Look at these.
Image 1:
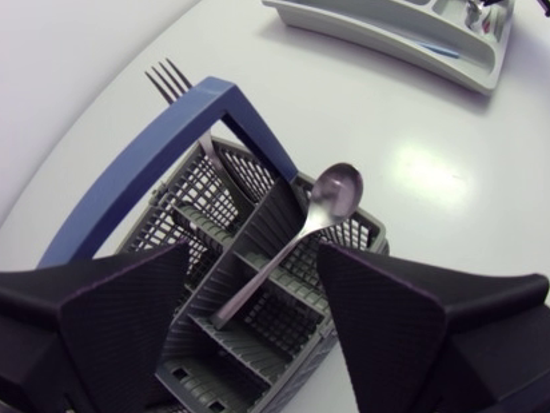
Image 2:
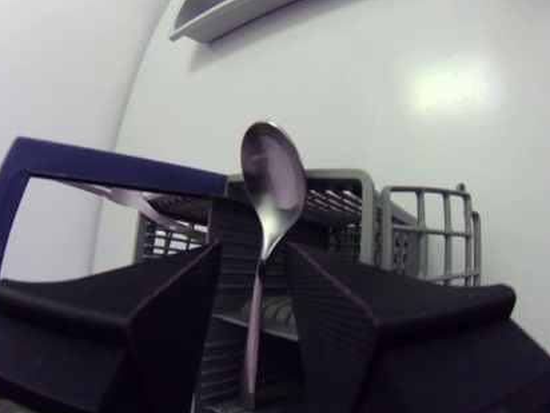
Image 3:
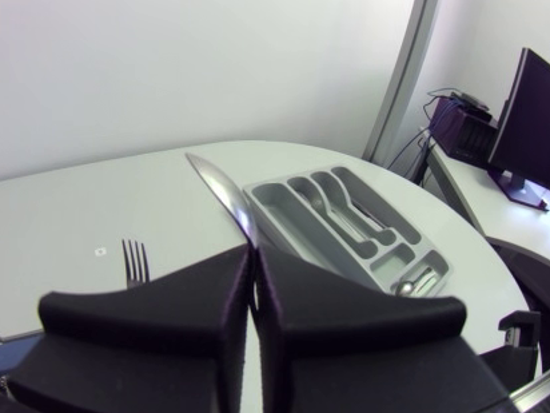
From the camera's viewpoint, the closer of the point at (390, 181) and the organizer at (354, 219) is the organizer at (354, 219).
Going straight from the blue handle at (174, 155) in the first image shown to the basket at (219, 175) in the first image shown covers 12.8 centimeters.
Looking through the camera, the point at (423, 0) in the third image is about 59.0 centimeters away.
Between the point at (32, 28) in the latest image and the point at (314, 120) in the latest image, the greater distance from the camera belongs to the point at (314, 120) in the latest image.
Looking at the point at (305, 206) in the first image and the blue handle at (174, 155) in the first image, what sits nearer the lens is the blue handle at (174, 155) in the first image.
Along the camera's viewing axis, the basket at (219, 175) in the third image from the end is 22.9 centimeters out.
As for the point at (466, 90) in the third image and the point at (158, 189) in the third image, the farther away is the point at (466, 90) in the third image.
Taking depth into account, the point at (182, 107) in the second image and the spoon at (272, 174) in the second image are 35.8 centimeters apart.
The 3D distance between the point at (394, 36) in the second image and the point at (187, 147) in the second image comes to 27.9 centimeters.
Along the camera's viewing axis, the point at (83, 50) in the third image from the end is 44.7 centimeters out.
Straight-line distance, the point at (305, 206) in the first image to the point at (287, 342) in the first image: 13.0 centimeters.
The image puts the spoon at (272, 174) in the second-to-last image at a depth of 10.2 centimeters.
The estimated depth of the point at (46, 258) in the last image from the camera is 37.1 centimeters.
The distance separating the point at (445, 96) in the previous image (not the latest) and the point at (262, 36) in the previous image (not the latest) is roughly 23.5 centimeters.
